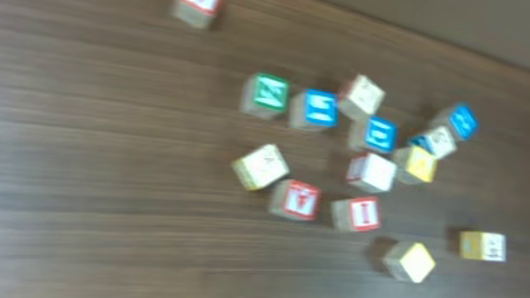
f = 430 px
If a grasp were aimed at the exact centre of this view, on which side of the blue block seen at (382, 131) would the gripper close, right or left? -> left
Counting pixel columns from the left edge, does the blue block seen at (382, 131) sit in a lower-numbered column than the cream cube seen at (259, 167)? -> no
